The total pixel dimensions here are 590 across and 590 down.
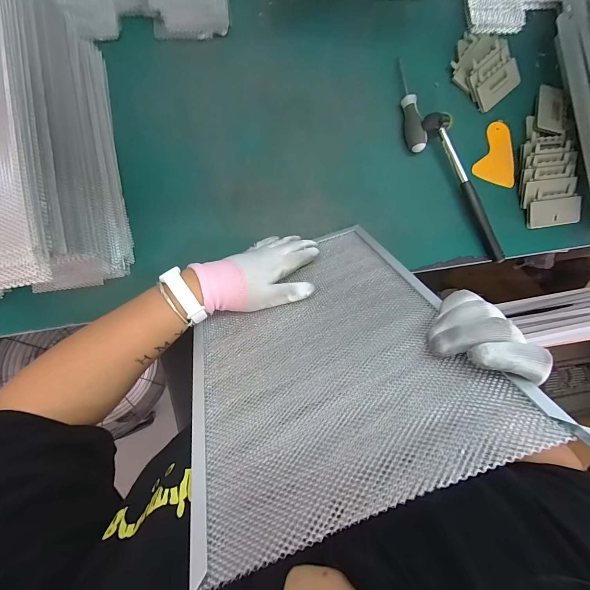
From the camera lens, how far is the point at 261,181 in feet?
1.506

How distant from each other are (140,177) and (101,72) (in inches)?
6.65

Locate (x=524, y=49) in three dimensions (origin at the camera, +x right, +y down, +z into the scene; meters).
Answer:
(0.378, -0.404, 0.492)

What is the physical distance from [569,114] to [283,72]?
45.8 centimetres

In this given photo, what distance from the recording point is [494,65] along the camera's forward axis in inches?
18.31

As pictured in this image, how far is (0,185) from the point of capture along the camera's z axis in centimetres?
32.5

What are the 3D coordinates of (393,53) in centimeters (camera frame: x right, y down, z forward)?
(15.6, -38.4, 47.5)

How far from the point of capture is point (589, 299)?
0.695 m

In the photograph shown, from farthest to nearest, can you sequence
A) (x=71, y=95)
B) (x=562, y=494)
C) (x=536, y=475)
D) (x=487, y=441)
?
(x=71, y=95), (x=536, y=475), (x=562, y=494), (x=487, y=441)

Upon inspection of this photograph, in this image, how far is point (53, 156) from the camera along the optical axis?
1.022ft

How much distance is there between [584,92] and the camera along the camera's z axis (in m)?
0.424

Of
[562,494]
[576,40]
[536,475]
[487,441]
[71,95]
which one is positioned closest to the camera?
[487,441]

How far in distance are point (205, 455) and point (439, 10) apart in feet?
2.347

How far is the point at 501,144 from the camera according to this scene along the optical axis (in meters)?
0.480

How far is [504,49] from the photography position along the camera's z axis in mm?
468

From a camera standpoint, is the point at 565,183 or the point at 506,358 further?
the point at 565,183

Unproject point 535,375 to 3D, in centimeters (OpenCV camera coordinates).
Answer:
(16.6, 5.5, 20.7)

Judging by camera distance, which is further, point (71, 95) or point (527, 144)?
point (527, 144)

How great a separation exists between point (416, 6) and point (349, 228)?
385mm

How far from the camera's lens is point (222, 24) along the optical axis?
17.71 inches

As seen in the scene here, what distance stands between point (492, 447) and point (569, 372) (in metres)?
1.037

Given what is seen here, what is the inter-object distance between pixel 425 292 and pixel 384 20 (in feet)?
1.527

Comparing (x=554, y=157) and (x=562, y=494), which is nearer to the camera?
(x=562, y=494)
